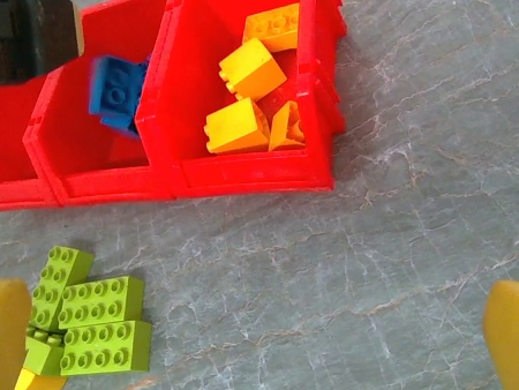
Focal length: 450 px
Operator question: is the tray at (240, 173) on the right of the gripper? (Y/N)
N.
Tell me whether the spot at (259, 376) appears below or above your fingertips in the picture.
Below.
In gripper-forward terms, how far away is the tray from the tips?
192 mm.
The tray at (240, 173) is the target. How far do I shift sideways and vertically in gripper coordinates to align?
Left by 12 mm and down by 85 mm.
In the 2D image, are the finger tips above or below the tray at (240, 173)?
Below.
